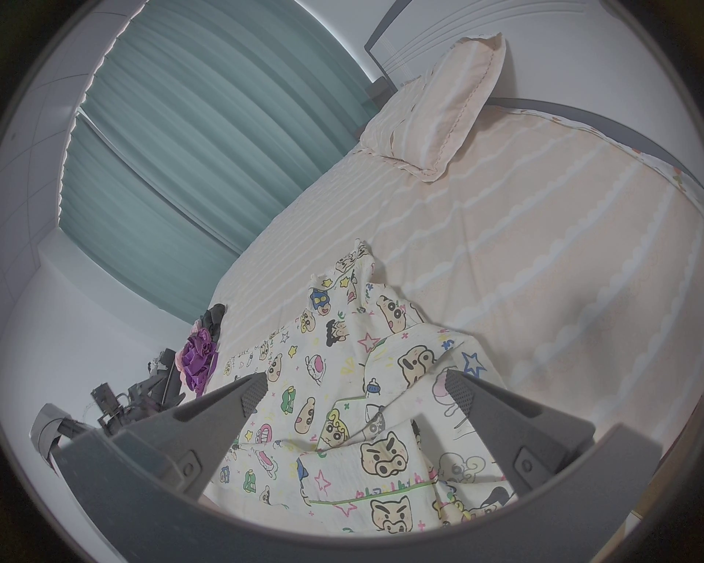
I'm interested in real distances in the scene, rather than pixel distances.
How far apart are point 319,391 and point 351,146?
5.208ft

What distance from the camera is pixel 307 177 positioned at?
4.372 ft

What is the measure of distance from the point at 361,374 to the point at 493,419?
0.186 metres

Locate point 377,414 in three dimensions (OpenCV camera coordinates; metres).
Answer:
(0.028, 0.142, 0.176)

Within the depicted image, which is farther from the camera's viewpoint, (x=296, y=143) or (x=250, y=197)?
(x=250, y=197)

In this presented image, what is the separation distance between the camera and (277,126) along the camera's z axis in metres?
1.043

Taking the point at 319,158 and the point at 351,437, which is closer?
the point at 351,437

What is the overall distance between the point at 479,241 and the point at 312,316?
285 millimetres

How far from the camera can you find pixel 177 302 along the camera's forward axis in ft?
5.952

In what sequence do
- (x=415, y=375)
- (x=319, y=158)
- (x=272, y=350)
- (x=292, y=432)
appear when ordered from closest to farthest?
(x=415, y=375)
(x=292, y=432)
(x=272, y=350)
(x=319, y=158)

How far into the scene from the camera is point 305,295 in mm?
405

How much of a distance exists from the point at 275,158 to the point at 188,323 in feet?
7.885

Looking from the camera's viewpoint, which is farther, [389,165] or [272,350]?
[389,165]

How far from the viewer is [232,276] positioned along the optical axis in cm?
117.6

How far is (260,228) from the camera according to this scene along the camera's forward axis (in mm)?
1520

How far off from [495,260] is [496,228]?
0.172 feet

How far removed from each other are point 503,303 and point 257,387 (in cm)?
22.3

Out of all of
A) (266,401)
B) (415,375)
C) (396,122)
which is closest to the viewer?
(415,375)

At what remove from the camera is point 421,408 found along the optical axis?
0.158 m

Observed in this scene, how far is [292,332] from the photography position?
358 mm

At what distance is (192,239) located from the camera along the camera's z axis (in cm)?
141.6

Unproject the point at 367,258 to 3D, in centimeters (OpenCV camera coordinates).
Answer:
(2.6, -3.8, 30.6)

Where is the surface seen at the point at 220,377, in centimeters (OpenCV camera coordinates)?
(-42.5, 30.8, 49.4)
